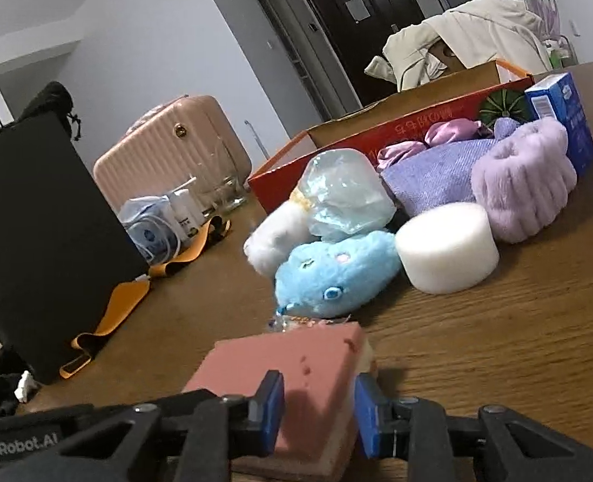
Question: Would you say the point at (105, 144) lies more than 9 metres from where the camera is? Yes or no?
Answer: No

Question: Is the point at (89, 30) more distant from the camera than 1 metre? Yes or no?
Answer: Yes

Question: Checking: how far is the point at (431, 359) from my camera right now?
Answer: About 0.18 metres

